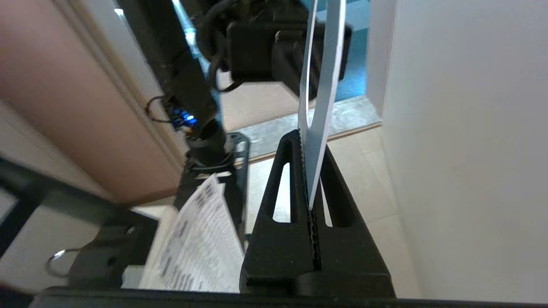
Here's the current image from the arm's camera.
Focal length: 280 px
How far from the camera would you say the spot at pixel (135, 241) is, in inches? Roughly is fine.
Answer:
Roughly 9 inches from the viewpoint.
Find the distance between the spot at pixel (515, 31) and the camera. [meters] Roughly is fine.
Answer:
About 0.35 meters.
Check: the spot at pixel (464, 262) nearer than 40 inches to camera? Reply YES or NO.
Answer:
YES.
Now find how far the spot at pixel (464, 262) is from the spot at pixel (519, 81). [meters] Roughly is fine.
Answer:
That's roughly 0.37 meters.
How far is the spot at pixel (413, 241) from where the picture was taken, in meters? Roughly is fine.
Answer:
The camera is 0.88 meters from the spot at pixel (413, 241).
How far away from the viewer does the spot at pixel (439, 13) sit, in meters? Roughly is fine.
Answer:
The camera is 0.55 meters from the spot at pixel (439, 13).
